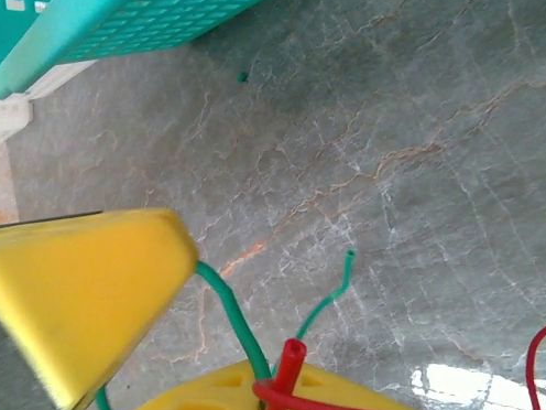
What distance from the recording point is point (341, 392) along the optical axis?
2.89 inches

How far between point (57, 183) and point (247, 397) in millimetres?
490

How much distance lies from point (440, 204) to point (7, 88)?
7.48 inches

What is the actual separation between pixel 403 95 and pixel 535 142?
0.050 metres

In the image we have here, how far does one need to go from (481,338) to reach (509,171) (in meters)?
0.060

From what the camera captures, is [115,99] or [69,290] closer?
[69,290]

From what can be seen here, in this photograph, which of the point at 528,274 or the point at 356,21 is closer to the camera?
the point at 528,274

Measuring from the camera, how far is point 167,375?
13.28 inches

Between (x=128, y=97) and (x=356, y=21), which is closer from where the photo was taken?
(x=356, y=21)

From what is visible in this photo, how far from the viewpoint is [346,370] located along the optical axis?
0.200 metres

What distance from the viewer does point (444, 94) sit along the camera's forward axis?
0.153 metres

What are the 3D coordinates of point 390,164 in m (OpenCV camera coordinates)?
(0.047, -0.016, 0.172)

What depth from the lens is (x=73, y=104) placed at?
43.0 centimetres

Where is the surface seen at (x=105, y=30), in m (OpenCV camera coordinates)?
(-0.070, -0.073, 0.182)

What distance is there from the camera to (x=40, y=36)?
0.148m

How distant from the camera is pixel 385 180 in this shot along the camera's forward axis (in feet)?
0.572

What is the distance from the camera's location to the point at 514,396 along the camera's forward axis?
0.473 ft
